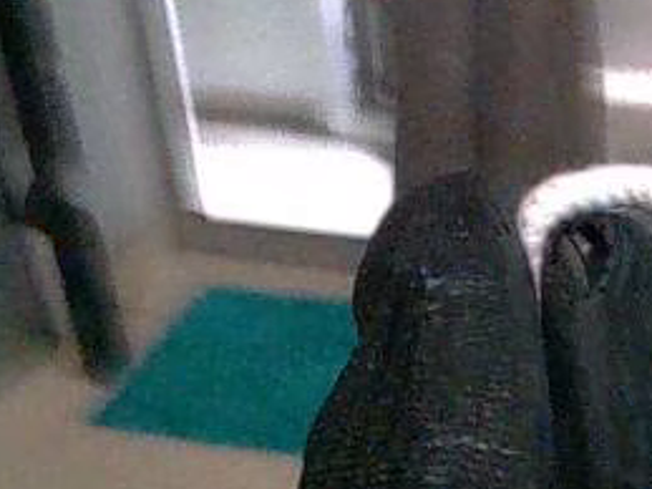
| the point at [439, 339] camera range | 68 millimetres |
| the point at [628, 240] distance to camera | 78 millimetres |
| shallower of the point at [424, 6] and the point at [454, 245] | the point at [454, 245] |
